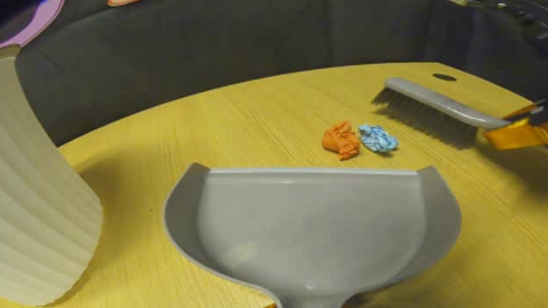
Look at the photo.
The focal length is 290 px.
**What's the range from the camera to the grey dustpan located at (312, 232)? Measure in centimetres. Just the number.**
19.4

**What is the depth value of the blue scrap located at (377, 139)? Measure in centimetres. Just the number.**
30.9

**For this photo, is the spot at pixel (365, 142) or the desktop located at (544, 271) closer to the camera?**
desktop located at (544, 271)

**In this picture, how far from the camera is the spot at pixel (348, 256)? Measure in centimetres. Just the number.**
17.2

**closer to camera: the spot at pixel (345, 171) or the spot at pixel (348, 220)?**
spot at pixel (348, 220)

